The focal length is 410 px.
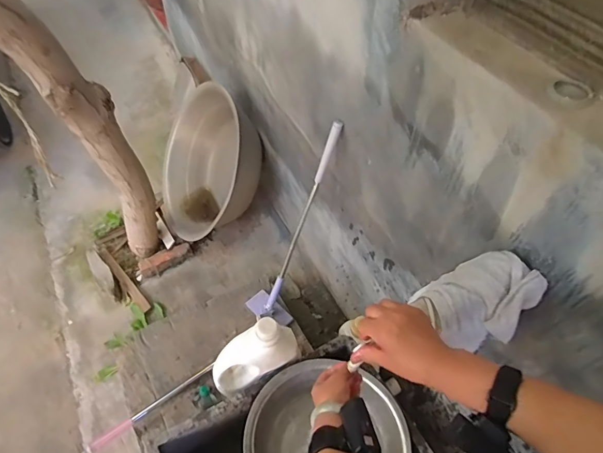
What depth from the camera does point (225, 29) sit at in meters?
1.644

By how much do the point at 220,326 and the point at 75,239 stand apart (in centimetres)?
104.0

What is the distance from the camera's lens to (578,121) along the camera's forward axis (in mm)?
545

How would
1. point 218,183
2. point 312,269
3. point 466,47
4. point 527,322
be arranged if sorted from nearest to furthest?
point 466,47 → point 527,322 → point 312,269 → point 218,183

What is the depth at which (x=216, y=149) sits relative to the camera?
1.976 meters

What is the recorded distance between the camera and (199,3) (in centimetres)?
185.8

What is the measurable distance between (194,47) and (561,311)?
2216 millimetres

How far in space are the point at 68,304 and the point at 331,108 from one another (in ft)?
4.898

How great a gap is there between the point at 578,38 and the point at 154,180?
203.0cm

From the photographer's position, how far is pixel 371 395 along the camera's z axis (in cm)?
112.8

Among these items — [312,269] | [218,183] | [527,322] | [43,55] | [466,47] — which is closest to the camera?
[466,47]

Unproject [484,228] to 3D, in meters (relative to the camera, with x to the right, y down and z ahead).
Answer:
(0.331, 0.004, 0.751)

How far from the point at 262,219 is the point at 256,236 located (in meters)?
0.094

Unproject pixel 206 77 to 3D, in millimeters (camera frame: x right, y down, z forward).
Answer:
(-511, -797, 2223)

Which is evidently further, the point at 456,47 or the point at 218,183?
the point at 218,183

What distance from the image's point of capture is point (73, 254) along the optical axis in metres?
1.976

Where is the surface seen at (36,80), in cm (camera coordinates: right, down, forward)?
(-74.0, -40.7, 115.5)

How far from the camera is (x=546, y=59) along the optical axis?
25.21 inches

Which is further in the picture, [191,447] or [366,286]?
[366,286]

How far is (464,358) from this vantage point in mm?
487

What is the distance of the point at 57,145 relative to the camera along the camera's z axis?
2153 mm

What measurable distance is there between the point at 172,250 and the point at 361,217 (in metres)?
1.031

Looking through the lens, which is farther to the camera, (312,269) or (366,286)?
(312,269)
